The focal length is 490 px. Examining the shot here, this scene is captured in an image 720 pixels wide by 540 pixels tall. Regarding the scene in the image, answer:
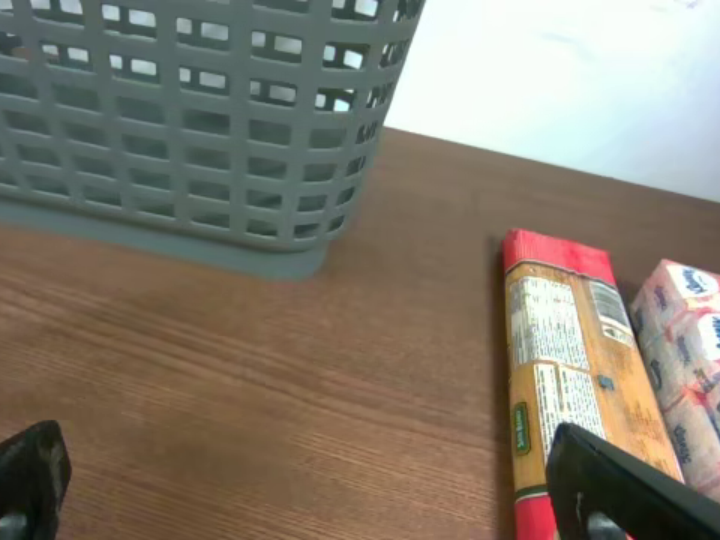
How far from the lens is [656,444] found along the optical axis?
277mm

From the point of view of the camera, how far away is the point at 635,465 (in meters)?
0.08

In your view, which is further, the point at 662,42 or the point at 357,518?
the point at 662,42

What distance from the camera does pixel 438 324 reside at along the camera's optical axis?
35.5 centimetres

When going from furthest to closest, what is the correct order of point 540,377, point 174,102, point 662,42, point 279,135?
point 662,42 > point 540,377 > point 279,135 > point 174,102

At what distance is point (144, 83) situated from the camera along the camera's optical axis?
0.808 feet

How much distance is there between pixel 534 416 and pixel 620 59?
0.43m

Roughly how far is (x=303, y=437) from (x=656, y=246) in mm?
415

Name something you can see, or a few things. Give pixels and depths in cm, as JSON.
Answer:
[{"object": "long orange-red packet", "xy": [569, 377], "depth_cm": 29.6}]

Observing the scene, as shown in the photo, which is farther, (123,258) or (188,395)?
(123,258)

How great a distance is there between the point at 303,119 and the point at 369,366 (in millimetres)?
156

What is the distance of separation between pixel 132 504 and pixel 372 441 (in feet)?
0.41

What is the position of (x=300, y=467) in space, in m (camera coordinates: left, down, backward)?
(0.031, 0.103, -0.251)

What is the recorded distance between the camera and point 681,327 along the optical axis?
33.4 centimetres

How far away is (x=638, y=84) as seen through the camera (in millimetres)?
547

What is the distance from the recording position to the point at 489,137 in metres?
0.60

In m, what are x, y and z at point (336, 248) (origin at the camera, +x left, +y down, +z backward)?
(0.020, -0.018, -0.400)

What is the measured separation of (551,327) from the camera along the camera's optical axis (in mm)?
328
